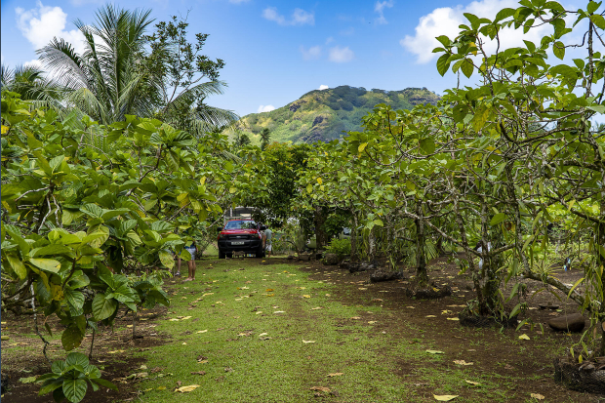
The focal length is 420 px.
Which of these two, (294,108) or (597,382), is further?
(294,108)

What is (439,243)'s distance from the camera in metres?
8.04

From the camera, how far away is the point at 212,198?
336 centimetres

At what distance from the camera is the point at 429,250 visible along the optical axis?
24.8 feet

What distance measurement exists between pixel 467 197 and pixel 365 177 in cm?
193

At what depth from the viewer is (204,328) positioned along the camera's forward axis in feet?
17.4

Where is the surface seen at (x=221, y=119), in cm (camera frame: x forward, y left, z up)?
(1477, 285, 286)

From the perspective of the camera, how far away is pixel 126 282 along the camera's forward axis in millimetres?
2363

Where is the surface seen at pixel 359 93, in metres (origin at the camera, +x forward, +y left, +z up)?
(51.94, -7.01, 13.31)

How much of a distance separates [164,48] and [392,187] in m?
9.46

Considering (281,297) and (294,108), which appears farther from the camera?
(294,108)

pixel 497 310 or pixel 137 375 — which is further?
pixel 497 310

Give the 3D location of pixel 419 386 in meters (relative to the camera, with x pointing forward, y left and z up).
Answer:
(3.21, -0.88, -1.41)

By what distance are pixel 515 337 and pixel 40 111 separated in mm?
5368

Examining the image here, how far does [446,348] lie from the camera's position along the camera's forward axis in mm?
4199

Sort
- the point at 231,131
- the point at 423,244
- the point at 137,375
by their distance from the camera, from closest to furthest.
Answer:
the point at 137,375 → the point at 423,244 → the point at 231,131

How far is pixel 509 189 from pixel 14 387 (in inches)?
164

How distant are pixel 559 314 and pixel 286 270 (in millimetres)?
6854

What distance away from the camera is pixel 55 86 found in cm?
1388

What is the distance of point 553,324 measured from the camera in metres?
4.64

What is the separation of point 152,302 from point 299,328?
8.84 feet

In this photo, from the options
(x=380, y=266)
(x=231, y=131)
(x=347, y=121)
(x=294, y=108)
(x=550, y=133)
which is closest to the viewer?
(x=550, y=133)

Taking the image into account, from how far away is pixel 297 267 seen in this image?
39.1 feet
